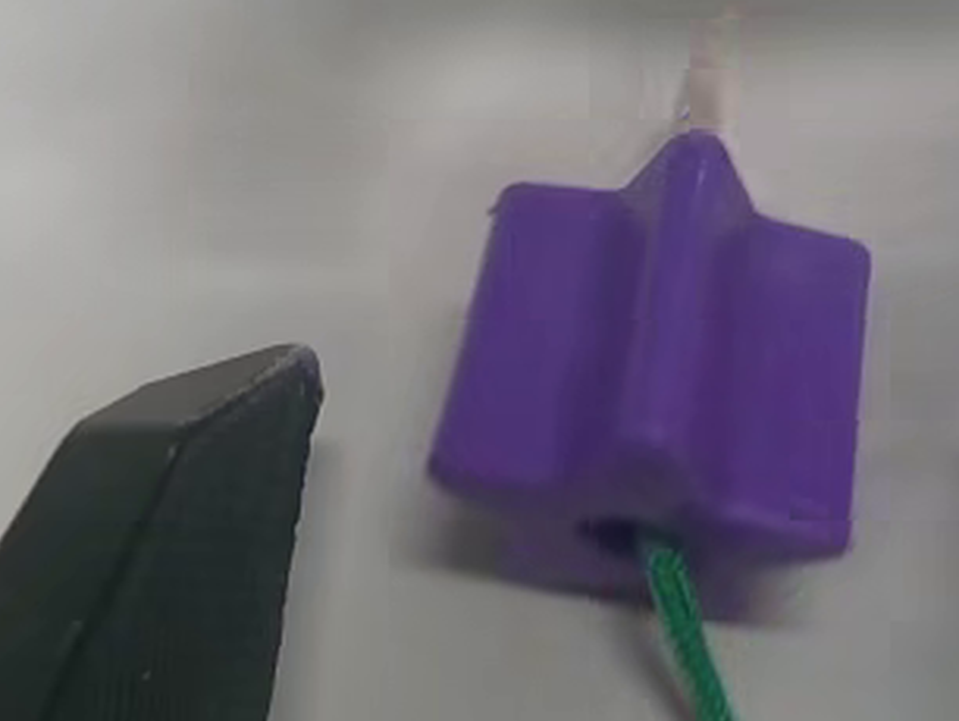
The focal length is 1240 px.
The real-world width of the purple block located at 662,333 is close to 3.0 cm.
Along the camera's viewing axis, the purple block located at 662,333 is 8.7 cm out.
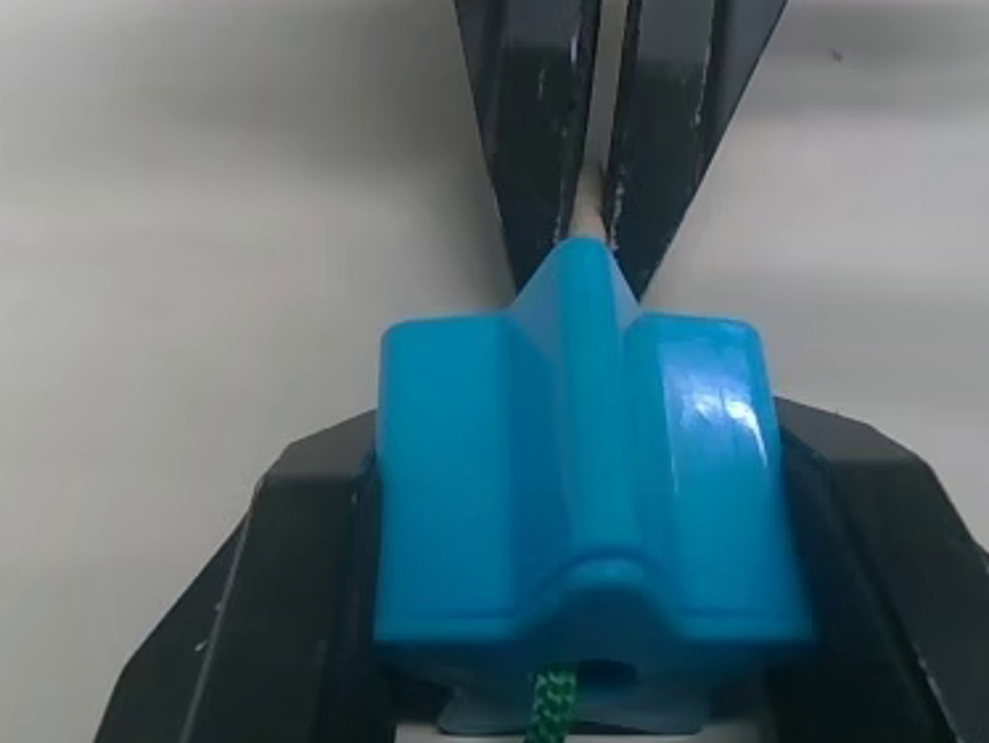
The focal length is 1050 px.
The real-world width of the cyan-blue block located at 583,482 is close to 2.9 cm.
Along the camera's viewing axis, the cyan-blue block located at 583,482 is 7.0 cm out.
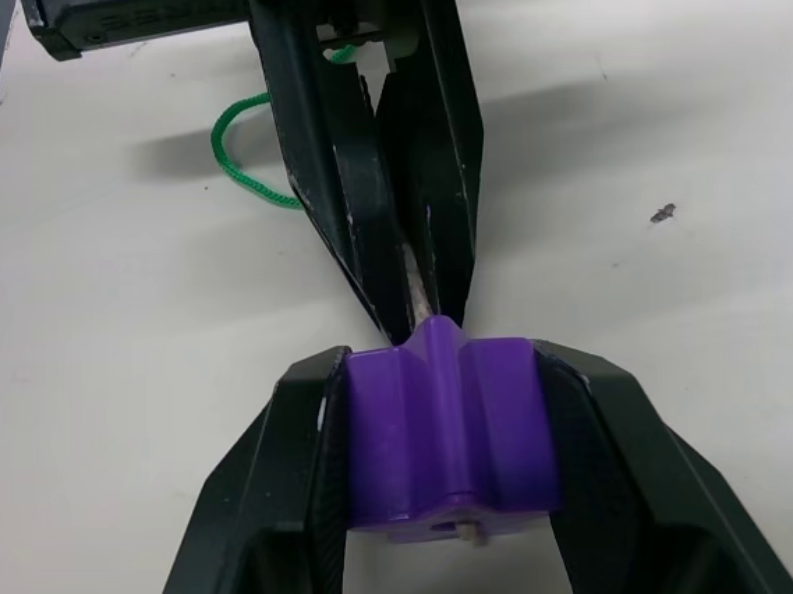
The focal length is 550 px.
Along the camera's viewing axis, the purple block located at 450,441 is 7.4 cm out.
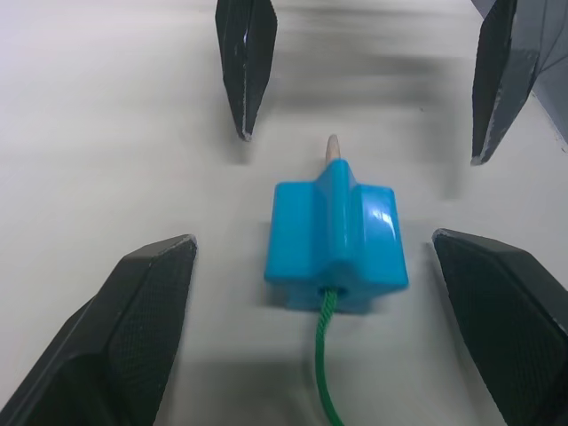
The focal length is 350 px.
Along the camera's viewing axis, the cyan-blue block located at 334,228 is 7.7 cm out.
